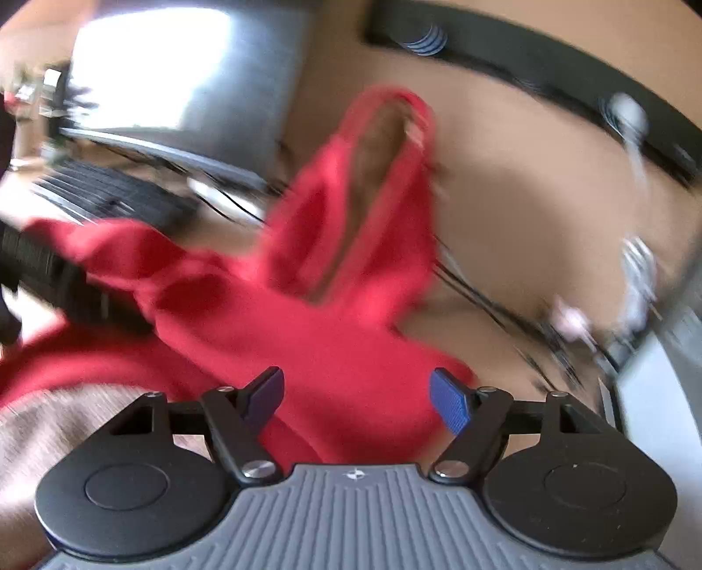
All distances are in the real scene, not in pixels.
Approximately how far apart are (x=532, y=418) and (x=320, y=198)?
29.3 cm

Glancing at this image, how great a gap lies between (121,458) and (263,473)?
0.032 m

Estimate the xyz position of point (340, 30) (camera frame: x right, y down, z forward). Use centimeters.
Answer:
(-1.4, -35.4, 33.5)

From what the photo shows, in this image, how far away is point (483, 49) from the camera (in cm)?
27.6

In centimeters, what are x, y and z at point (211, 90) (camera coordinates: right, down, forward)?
(-17.5, -25.4, 32.3)

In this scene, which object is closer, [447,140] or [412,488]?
[412,488]

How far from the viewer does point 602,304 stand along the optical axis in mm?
364

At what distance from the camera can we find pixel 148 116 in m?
0.360

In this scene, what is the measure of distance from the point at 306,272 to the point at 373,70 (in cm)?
28.2

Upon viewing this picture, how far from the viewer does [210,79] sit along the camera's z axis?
0.318 m

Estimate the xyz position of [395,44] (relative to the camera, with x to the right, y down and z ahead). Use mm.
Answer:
(56, -312, 319)

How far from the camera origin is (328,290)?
1.089 ft

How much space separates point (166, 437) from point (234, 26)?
432mm

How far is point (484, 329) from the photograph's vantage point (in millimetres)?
394

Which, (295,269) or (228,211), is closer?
(295,269)

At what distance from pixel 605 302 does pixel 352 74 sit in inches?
18.54

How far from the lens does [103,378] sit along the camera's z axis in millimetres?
193

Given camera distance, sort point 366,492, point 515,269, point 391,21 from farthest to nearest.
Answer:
point 515,269 > point 391,21 > point 366,492

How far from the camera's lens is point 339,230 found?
0.311 m

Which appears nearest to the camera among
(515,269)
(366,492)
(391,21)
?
(366,492)

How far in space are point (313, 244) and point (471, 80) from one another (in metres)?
0.281

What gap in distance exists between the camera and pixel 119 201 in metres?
0.361

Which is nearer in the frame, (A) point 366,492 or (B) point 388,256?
(A) point 366,492
